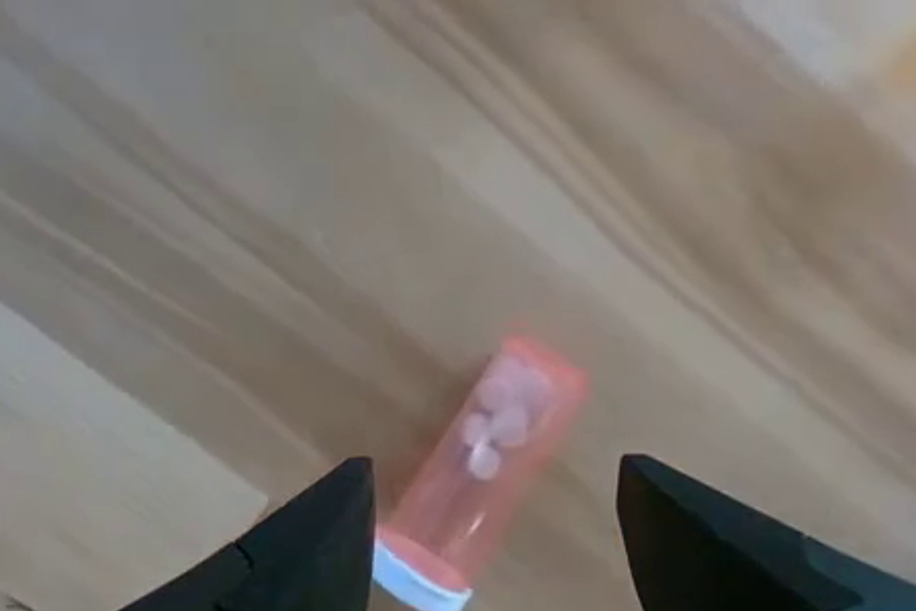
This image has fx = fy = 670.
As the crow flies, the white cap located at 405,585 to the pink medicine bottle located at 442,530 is 19 mm.
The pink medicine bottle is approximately 25 mm in width.
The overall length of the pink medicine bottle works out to 68 mm.
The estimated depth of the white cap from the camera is 151 mm.
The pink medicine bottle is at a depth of 165 mm.
